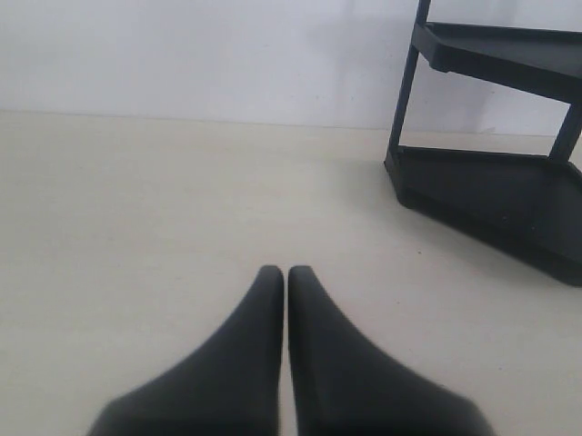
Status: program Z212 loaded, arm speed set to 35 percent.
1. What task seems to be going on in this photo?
Unclear; nothing is visibly being handled
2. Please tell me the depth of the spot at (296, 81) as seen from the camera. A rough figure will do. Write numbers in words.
Sixty-six centimetres.
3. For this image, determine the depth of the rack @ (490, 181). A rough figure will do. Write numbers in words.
Fifty-four centimetres.
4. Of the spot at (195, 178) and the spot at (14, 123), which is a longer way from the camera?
The spot at (14, 123).
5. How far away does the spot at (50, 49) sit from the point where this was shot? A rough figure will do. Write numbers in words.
Sixty-three centimetres.
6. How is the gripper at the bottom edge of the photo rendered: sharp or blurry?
Dark and blurry
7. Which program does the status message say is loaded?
Z212
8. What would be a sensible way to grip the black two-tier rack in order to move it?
By one of its thin upright posts
